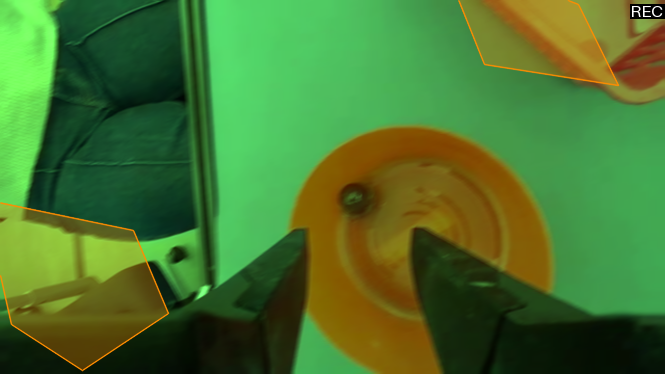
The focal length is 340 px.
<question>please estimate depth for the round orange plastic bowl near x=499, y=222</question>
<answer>16.7 centimeters.</answer>
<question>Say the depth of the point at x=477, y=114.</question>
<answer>17.4 centimeters.</answer>
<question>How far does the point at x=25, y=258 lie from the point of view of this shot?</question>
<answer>159.1 centimeters.</answer>
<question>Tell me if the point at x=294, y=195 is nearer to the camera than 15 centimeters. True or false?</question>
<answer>False.</answer>
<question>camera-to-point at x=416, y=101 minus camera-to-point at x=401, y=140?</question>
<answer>2.8 centimeters.</answer>
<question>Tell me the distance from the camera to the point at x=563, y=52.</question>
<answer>11.1 centimeters.</answer>
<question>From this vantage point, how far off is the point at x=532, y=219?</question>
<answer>13.0 centimeters.</answer>
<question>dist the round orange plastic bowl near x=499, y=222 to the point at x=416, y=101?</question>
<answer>7.7 centimeters.</answer>
